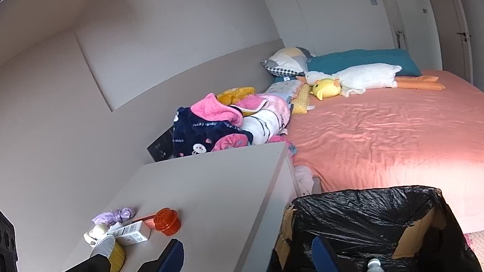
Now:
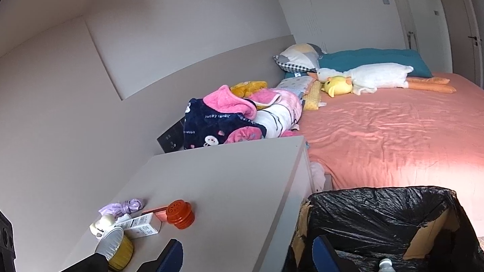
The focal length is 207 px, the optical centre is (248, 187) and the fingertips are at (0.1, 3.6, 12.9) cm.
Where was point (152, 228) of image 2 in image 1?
[141, 235]
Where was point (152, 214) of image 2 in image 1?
[142, 222]
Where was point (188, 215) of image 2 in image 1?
[174, 223]
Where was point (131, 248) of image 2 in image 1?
[122, 255]
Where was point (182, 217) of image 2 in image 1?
[169, 224]
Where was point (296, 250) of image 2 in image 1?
[280, 253]
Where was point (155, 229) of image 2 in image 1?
[144, 237]
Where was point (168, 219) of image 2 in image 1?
[156, 226]
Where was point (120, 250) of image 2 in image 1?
[112, 257]
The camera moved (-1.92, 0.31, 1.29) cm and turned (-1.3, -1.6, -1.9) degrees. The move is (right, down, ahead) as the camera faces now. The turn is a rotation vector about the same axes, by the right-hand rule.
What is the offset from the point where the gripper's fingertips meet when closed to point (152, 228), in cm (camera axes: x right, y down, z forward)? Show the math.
In image 1: (141, 235)
Lens distortion: too large to triangulate
Depth ~ 30.7 cm
Right of the camera ~ -15.6 cm
Down from the camera ~ 6.6 cm
Offset = (right, down, depth) - fingertips = (-15.6, 6.6, 30.7) - (0.1, 3.6, 12.9) = (-15.7, 3.0, 17.8) cm
Is that point where the fingertips would close? no
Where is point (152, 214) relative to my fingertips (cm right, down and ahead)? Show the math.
In image 1: (142, 222)
Lens distortion: too large to triangulate
Depth ~ 31.7 cm
Right of the camera ~ -15.9 cm
Down from the camera ~ 4.4 cm
Offset = (right, down, depth) - fingertips = (-15.9, 4.4, 31.7) - (0.1, 3.6, 12.9) = (-16.0, 0.8, 18.8) cm
Is that point where the fingertips would close? no
